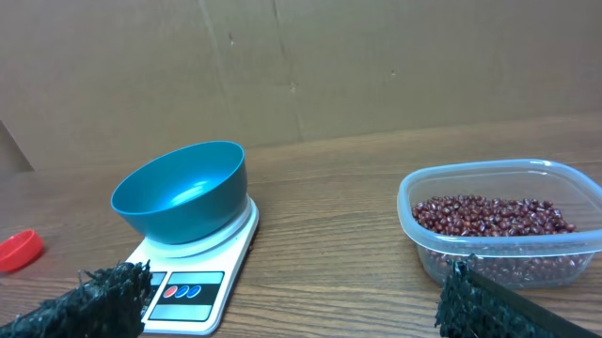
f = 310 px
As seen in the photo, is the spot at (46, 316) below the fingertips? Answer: Yes.
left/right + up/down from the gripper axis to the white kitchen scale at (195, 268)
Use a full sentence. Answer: It's 11.7 cm left and 17.2 cm down in the gripper's frame.
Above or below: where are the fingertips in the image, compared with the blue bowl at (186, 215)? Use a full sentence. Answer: In the image, the fingertips are below the blue bowl at (186, 215).
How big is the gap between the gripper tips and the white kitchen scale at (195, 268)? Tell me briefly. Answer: About 28.1 cm.
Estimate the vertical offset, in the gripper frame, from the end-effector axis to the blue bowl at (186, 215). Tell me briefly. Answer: You'd move 10.7 cm down.
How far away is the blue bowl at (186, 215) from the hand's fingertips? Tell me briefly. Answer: approx 25.4 cm
